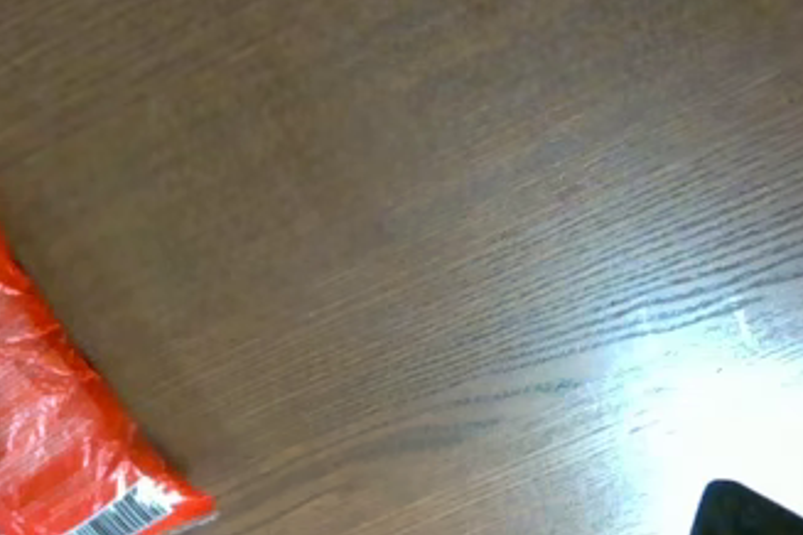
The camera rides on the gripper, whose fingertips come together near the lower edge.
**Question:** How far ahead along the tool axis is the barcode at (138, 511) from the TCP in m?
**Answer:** I'd say 0.145 m.

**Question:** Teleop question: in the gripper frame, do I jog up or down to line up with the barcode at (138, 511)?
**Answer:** Move the gripper down.

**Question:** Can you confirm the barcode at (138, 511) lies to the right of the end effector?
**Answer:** Nope.

